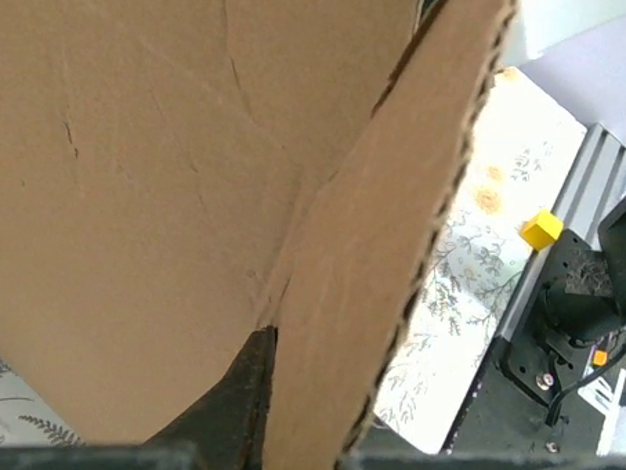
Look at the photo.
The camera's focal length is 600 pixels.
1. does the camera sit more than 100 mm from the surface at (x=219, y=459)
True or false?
false
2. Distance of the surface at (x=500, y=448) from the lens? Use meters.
approximately 0.449 m
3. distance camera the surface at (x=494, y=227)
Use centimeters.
approximately 57.6 cm
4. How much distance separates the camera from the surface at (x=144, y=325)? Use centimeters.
approximately 17.9 cm
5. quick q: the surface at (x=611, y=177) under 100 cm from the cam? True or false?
true
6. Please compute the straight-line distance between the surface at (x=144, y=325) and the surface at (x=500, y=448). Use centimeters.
approximately 36.0 cm
